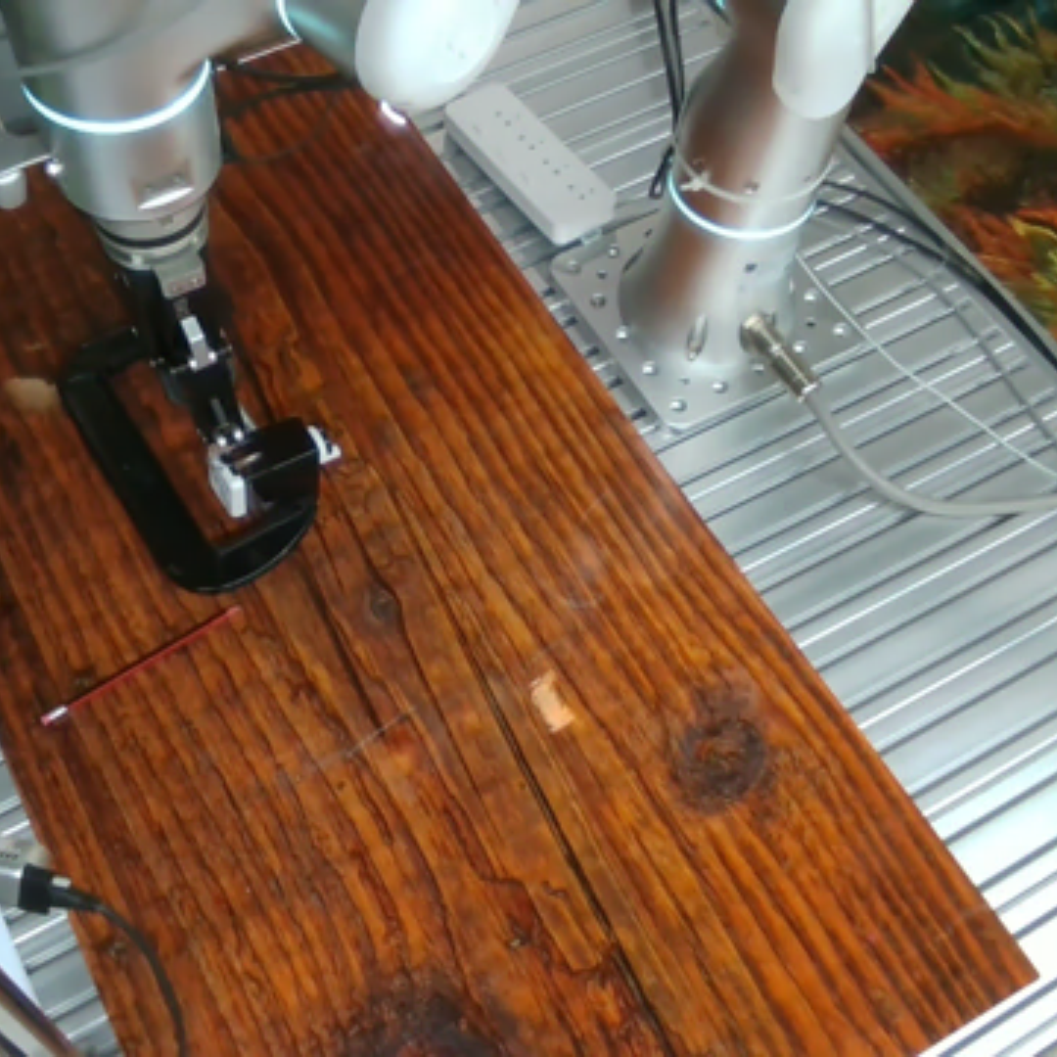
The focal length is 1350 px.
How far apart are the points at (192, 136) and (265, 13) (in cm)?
8.4
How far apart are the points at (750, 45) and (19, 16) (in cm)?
53.6
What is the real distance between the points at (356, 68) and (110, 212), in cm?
18.0
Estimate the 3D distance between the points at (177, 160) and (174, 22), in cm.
8.8
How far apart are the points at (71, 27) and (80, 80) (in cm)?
3.2
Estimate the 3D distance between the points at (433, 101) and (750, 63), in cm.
38.6
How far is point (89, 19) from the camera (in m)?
0.647
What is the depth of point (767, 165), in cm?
104.1
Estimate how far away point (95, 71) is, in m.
0.674
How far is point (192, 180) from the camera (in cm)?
76.6
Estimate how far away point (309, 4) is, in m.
0.664
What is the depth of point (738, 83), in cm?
99.7
